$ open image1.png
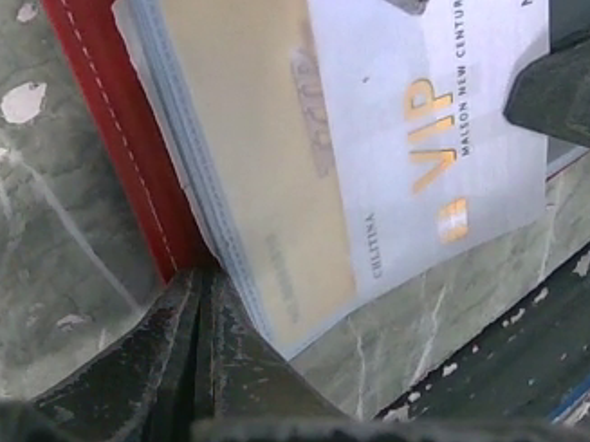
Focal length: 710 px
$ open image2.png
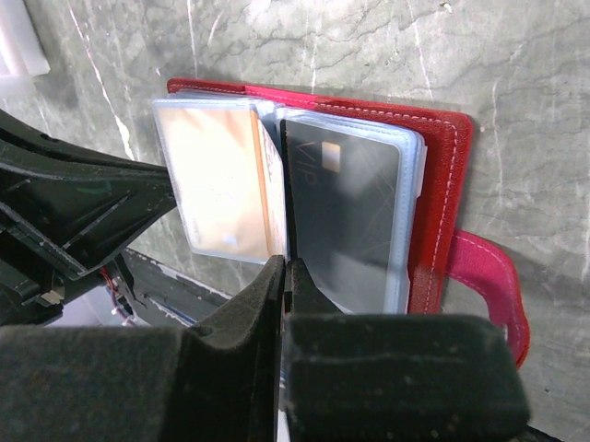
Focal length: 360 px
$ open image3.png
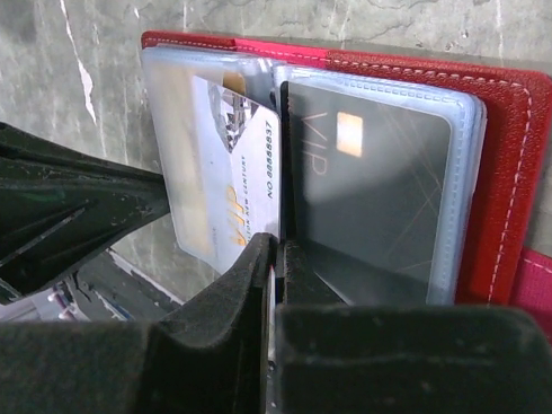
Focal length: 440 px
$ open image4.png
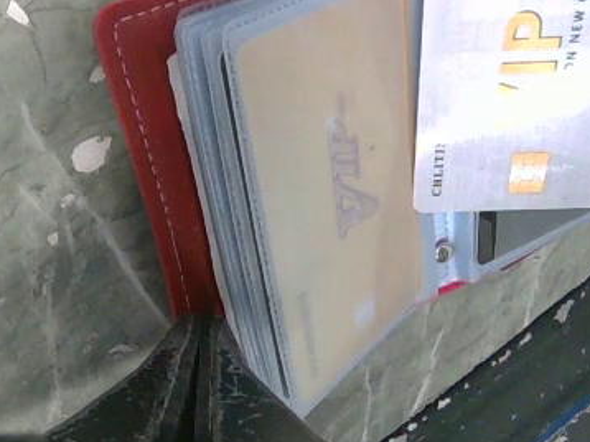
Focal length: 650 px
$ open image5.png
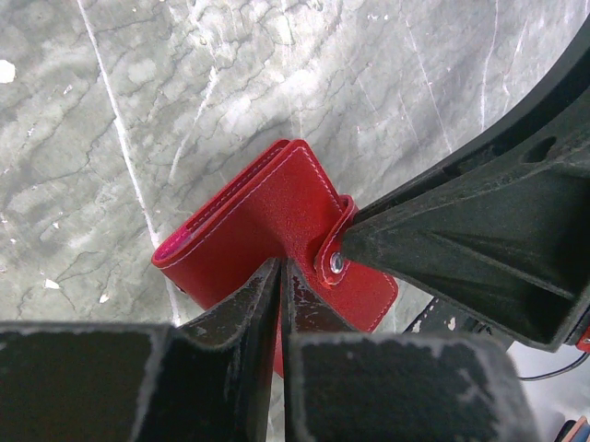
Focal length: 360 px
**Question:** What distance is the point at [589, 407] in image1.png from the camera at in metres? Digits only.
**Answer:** 0.273

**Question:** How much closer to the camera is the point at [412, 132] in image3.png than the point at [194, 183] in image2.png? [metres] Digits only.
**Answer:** 0.095

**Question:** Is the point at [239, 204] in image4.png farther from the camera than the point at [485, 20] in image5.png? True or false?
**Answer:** False.

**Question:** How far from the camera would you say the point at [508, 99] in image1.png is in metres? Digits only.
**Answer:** 0.164

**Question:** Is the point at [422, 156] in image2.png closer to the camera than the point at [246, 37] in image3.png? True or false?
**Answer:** True.

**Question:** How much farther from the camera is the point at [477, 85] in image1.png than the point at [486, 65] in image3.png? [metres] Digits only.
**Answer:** 0.064

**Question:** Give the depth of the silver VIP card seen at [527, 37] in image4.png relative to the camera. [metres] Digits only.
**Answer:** 0.148

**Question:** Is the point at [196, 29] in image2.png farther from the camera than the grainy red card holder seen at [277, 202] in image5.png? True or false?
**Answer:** True.

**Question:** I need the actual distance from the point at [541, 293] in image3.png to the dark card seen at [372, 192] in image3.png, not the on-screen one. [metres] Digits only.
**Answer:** 0.046

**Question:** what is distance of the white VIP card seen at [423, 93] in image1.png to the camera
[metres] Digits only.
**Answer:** 0.152

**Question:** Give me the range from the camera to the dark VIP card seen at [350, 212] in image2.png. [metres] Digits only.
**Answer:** 0.144

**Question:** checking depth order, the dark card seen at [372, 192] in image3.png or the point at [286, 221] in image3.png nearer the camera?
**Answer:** dark card seen at [372, 192] in image3.png

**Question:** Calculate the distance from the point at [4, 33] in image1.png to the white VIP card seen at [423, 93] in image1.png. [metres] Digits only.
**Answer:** 0.085

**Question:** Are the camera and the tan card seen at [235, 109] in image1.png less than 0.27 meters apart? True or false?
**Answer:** True.

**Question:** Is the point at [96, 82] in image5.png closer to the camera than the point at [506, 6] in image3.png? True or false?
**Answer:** False.

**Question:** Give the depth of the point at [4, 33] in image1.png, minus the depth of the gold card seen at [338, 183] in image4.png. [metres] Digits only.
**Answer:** -0.032

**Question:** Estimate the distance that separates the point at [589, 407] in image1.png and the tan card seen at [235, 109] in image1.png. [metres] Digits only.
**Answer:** 0.209

